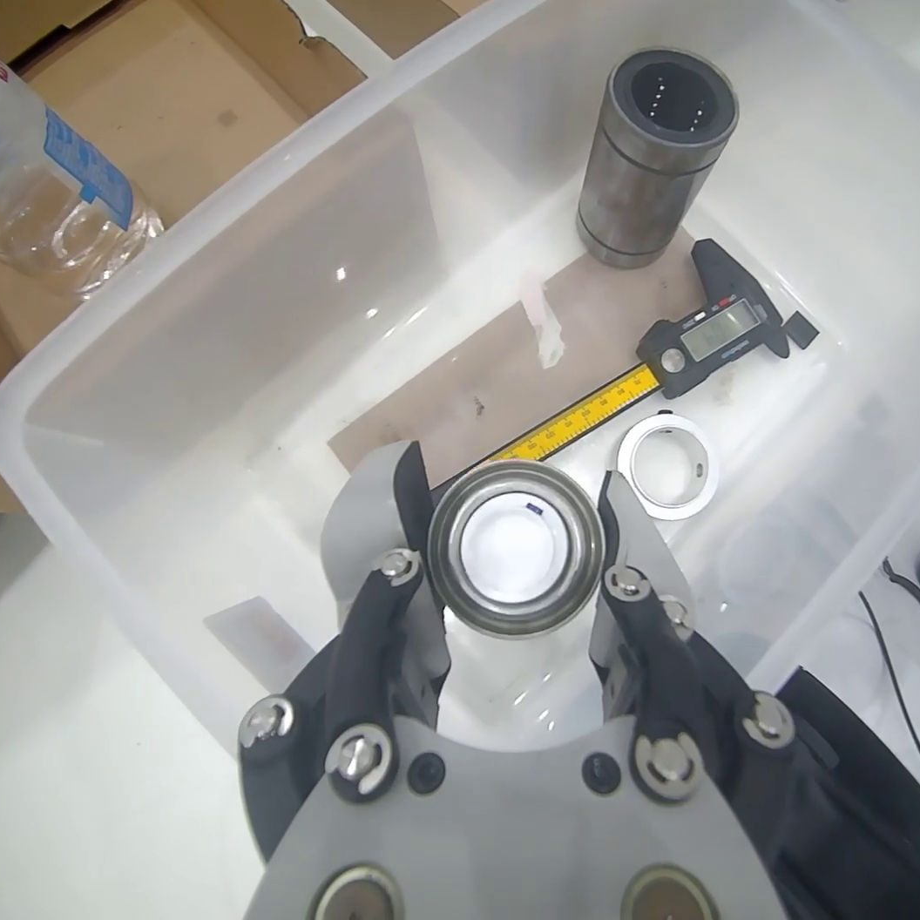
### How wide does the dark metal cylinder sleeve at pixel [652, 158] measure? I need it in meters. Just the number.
0.049

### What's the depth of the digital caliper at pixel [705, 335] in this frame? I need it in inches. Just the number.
7.7

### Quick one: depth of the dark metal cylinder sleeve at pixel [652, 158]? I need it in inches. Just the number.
6.0

